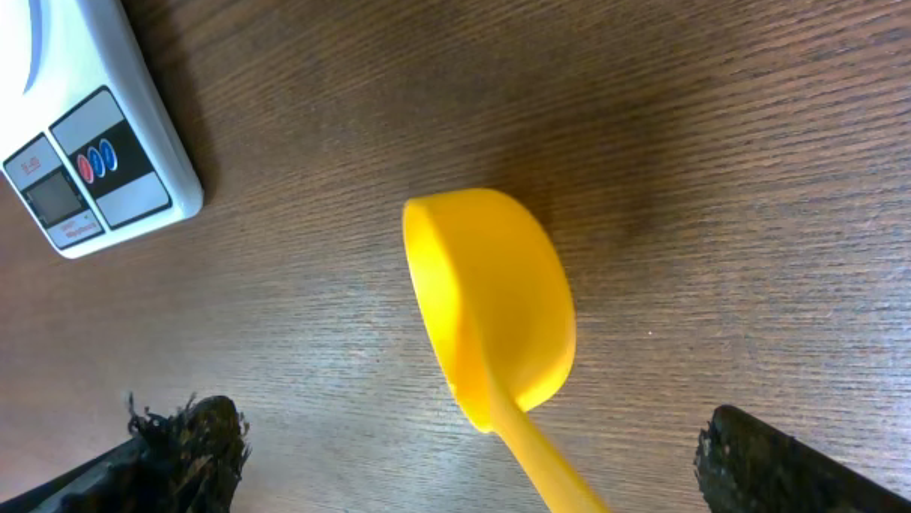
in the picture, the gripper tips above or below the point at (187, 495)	above
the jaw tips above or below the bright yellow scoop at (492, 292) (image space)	below
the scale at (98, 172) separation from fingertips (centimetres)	24
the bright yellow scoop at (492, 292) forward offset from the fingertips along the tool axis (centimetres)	3
